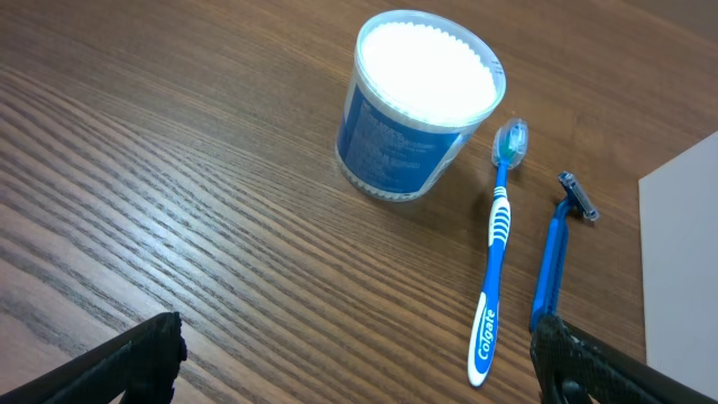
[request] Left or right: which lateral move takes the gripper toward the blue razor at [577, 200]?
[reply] right
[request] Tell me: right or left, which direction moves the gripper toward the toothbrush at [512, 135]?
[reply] right
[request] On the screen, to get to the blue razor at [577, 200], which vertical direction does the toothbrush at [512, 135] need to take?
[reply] down
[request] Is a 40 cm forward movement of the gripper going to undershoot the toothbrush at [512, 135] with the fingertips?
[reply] no
